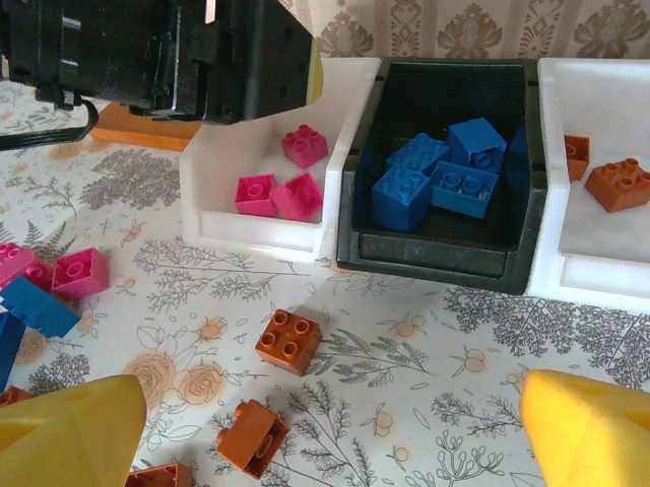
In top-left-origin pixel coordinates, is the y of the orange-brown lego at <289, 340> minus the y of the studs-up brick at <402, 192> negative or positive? positive
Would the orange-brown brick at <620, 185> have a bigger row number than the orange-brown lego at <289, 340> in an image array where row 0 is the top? no
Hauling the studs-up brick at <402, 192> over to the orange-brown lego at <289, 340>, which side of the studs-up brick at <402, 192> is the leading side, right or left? left
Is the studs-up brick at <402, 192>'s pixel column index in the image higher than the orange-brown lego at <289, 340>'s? yes
